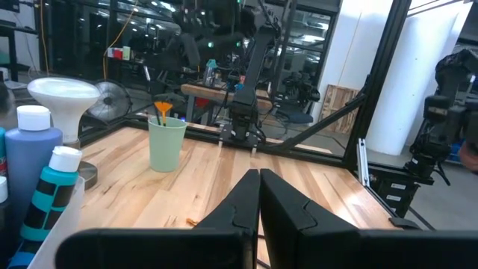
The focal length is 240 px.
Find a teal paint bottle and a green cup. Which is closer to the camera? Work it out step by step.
Teal paint bottle: at (58, 176), depth ≈ 25.1 cm
Green cup: at (166, 137), depth ≈ 49.4 cm
Compare the depths: 25.1 < 49.4
Answer: teal paint bottle
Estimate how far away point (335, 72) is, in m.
4.435
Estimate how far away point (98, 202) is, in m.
0.389
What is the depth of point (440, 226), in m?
2.172
